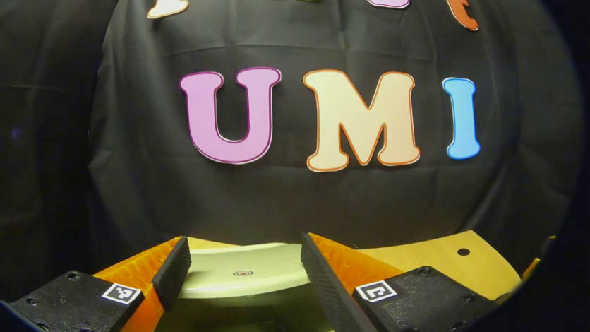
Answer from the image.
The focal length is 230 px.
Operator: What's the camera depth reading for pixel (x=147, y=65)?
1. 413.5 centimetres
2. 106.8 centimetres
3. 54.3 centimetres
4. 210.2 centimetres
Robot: 3.
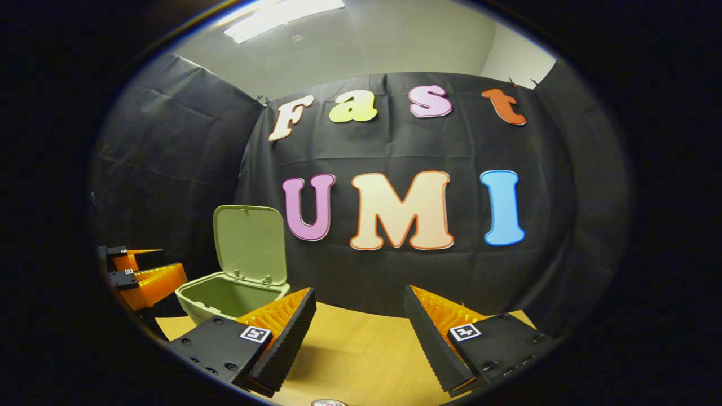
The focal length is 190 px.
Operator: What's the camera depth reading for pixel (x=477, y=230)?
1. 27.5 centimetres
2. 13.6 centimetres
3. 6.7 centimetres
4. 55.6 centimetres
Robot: 4.
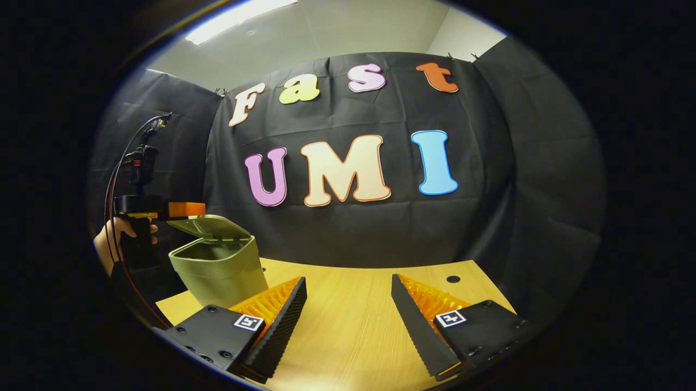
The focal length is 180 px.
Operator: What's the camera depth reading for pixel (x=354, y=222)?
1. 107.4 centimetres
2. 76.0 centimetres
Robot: 2.
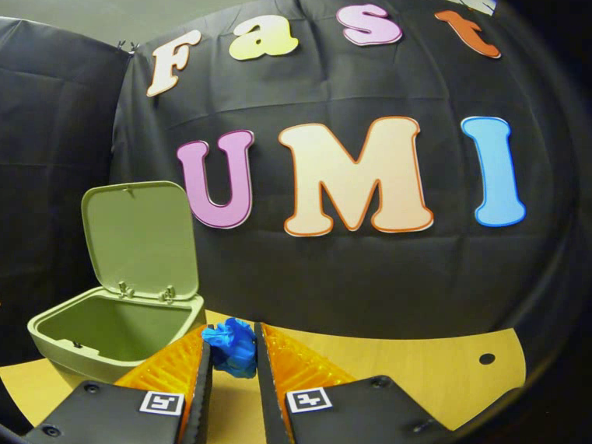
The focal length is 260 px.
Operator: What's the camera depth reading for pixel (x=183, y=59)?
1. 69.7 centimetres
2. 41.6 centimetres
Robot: 1.
